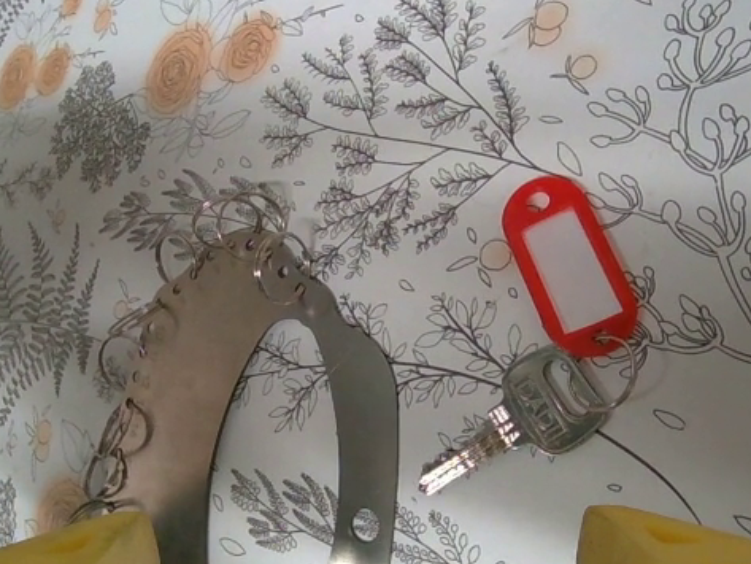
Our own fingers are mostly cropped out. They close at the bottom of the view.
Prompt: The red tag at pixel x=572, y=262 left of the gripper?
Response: no

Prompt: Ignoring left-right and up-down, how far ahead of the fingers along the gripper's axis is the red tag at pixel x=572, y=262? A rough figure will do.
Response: about 3 inches

